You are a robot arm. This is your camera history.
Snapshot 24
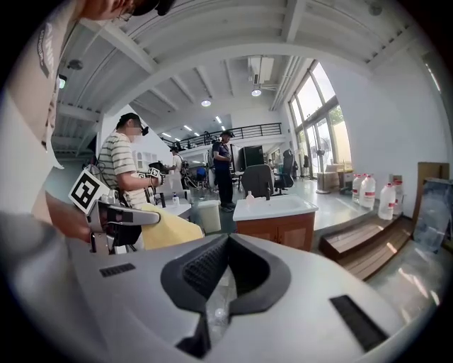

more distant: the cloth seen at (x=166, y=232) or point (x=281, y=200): Point (x=281, y=200)
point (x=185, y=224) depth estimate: 242 millimetres
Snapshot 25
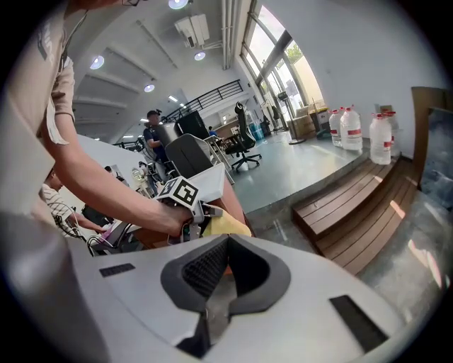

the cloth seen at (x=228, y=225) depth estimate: 355 millimetres
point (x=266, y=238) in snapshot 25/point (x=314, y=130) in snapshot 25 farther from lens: Point (x=314, y=130) in snapshot 25
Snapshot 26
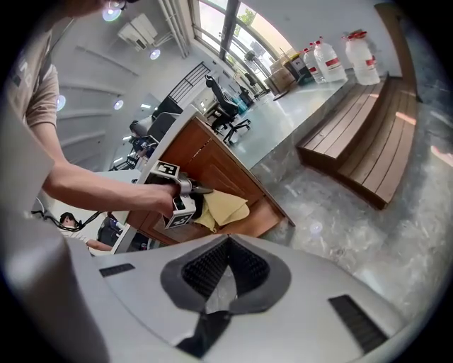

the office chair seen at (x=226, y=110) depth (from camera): 1531 millimetres
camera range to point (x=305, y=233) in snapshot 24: 651 millimetres
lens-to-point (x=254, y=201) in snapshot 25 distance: 985 millimetres
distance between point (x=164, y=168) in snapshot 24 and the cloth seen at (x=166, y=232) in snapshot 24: 1901 millimetres
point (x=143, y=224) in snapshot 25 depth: 180 millimetres
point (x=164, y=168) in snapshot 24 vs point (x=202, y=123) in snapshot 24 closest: Point (x=164, y=168) in snapshot 24
